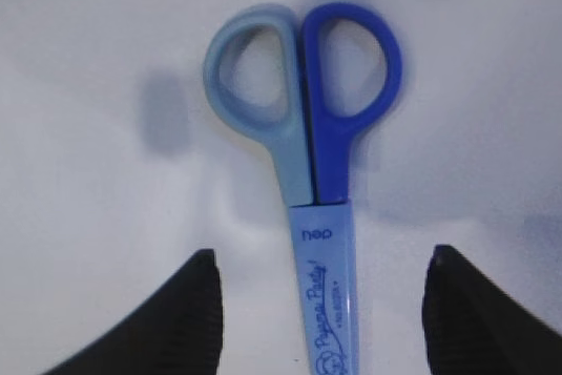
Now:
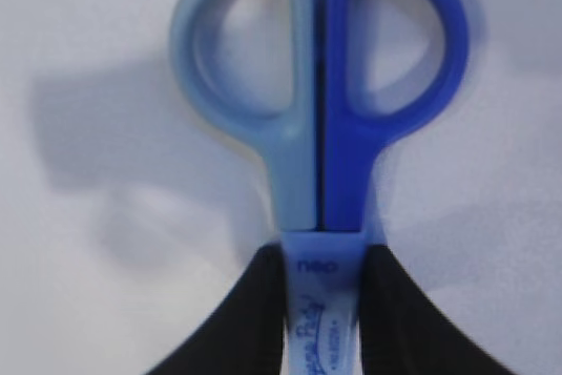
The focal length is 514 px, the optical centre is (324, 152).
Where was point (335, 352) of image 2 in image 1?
[339, 310]
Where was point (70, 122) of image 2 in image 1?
[160, 122]
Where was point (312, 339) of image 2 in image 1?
[320, 300]
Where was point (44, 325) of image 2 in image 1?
[107, 293]
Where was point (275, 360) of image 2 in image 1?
on the gripper
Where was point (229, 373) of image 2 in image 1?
on the gripper
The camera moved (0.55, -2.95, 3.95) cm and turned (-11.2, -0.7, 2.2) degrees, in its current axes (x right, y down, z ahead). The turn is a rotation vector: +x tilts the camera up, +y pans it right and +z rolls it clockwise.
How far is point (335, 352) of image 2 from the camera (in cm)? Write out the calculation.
Same point in image 1: (339, 310)
Lens distortion: small
With the camera's turn undone = (339, 310) rotated by (11.2, 0.7, -2.2) degrees = (349, 204)
Parallax in y = 204 − 352 = -148 px
Pixels from centre = 204 − 152 = 52 px
Depth = (focal length × move down − pixels from centre × move ahead) ÷ parallax = (514 × (-2.95) − 52 × 3.95) ÷ (-148) = (-1516.3 − 205.4) ÷ (-148) = -1721.7 ÷ (-148) = 11.6 cm
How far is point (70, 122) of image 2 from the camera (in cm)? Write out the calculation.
Same point in image 1: (160, 122)
Lens distortion: small
With the camera's turn undone = (160, 122) rotated by (11.2, 0.7, -2.2) degrees = (159, 26)
Parallax in y = 26 − 122 = -96 px
Pixels from centre = 26 − 152 = -126 px
Depth = (focal length × move down − pixels from centre × move ahead) ÷ parallax = (514 × (-2.95) − (-126) × 3.95) ÷ (-96) = (-1516.3 − (-497.7)) ÷ (-96) = -1018.6 ÷ (-96) = 10.6 cm
